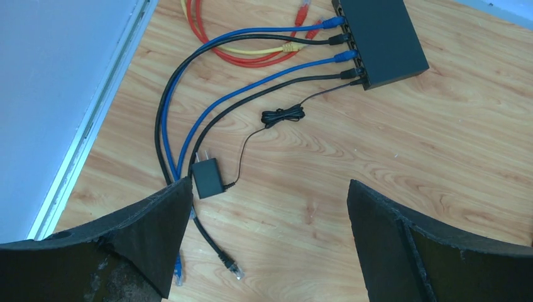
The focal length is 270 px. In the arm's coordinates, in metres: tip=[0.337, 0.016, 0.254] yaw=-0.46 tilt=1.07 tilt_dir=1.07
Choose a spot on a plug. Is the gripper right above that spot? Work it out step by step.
Plug: pixel (206, 172)
Where the gripper would land: (256, 196)
Gap right in the picture: about -0.068 m
Gap up in the picture: about 0.030 m
Picture right, in the arm's axes = (cos(yaw), sin(yaw)) = (cos(-0.46), sin(-0.46)) = (0.896, -0.444)
Picture up, in the arm's axes = (-sin(yaw), cos(yaw)) = (0.444, 0.896)
Move = gap right * picture right + gap up * picture up = -0.068 * (0.896, -0.444) + 0.030 * (0.444, 0.896) = (-0.048, 0.057) m
New position = tip + move = (0.337, 0.016) + (-0.048, 0.057) = (0.289, 0.073) m
Distance to move = sqrt((-0.048)^2 + 0.057^2) = 0.075 m
Lined up (within 0.02 m)? 0.075 >= 0.02, so no
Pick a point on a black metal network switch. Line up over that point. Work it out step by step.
Black metal network switch: pixel (378, 25)
Where the gripper would land: (256, 196)
Gap right in the picture: about 0.181 m
Gap up in the picture: about 0.261 m
Picture right, in the arm's axes = (cos(yaw), sin(yaw)) = (cos(-0.46), sin(-0.46)) = (0.896, -0.444)
Picture up, in the arm's axes = (-sin(yaw), cos(yaw)) = (0.444, 0.896)
Move = gap right * picture right + gap up * picture up = 0.181 * (0.896, -0.444) + 0.261 * (0.444, 0.896) = (0.278, 0.153) m
New position = tip + move = (0.337, 0.016) + (0.278, 0.153) = (0.615, 0.169) m
Distance to move = sqrt(0.278^2 + 0.153^2) = 0.317 m
Lined up to begin with (within 0.02 m)? 0.317 >= 0.02, so no
